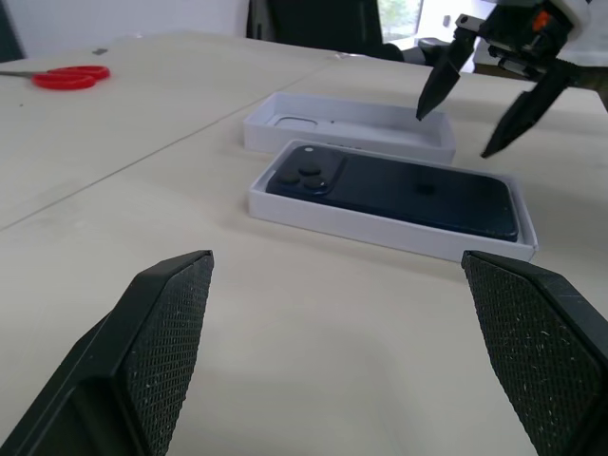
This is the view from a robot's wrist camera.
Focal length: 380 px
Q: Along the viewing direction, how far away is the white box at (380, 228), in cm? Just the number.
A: 23.5
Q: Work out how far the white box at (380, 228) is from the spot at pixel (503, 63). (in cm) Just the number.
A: 18.1
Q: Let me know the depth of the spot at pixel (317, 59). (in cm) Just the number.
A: 70.0
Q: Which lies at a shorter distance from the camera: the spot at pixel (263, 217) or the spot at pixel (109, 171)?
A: spot at pixel (263, 217)
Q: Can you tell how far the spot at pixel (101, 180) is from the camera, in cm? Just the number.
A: 29.1
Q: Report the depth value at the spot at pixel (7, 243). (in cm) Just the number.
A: 22.7
